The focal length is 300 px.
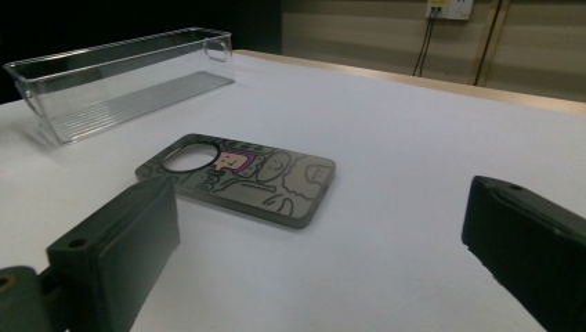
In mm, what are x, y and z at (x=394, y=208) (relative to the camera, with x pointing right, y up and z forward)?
(75, -31, 221)

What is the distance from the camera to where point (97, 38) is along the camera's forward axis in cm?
79.4

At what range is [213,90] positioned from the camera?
1.469 ft

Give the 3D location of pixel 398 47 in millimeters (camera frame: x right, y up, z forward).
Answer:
(513, 570, 1447)

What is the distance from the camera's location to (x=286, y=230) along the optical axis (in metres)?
0.209

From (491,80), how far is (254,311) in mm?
1545

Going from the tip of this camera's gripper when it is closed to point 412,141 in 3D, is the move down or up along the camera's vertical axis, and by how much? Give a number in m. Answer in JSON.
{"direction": "up", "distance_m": 0.030}

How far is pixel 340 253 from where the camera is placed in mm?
190

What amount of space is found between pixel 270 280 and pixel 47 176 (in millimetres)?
247

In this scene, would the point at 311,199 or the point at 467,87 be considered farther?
the point at 467,87

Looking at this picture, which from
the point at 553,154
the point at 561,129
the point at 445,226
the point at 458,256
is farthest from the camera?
the point at 561,129

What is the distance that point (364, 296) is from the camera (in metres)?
0.164

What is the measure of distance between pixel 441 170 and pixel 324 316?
16.6cm

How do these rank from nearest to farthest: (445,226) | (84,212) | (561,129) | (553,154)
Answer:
(445,226) → (84,212) → (553,154) → (561,129)

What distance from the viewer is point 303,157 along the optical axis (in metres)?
0.266

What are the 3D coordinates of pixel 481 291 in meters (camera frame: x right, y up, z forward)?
(0.103, -0.068, 0.162)

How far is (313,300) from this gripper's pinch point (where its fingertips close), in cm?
8.5

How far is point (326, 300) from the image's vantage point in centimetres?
16.4

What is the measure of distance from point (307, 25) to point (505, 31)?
92.6cm

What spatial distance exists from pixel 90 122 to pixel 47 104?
0.043 metres

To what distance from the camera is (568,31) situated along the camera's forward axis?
111.9 cm

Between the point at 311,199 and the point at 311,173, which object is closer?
the point at 311,199

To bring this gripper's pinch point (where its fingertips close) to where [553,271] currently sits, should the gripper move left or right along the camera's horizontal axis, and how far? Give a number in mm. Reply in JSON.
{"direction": "right", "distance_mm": 49}

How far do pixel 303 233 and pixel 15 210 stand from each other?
9.20 inches

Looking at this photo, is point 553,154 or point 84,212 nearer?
point 84,212

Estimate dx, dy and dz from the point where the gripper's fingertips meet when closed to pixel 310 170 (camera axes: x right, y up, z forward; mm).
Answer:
(6, 2, 137)

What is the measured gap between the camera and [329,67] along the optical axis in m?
0.577
